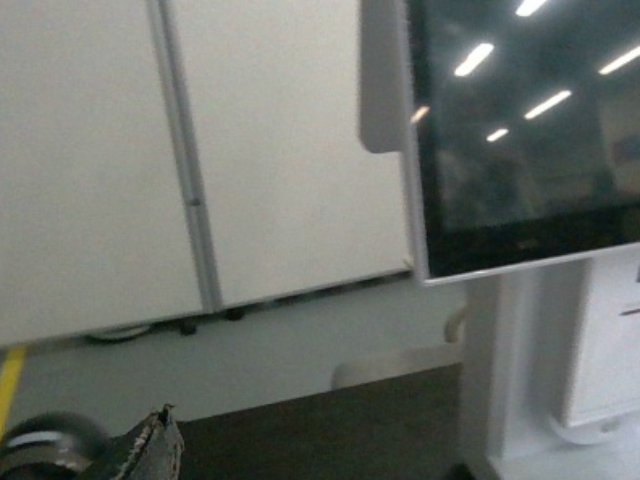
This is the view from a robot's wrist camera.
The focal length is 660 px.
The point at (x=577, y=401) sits 0.442 meters from the camera.
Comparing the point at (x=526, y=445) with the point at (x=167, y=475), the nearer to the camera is the point at (x=167, y=475).
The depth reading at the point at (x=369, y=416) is 0.647 meters.
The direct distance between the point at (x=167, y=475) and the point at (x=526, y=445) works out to 0.451 meters.
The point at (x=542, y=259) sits 0.340 meters from the camera.
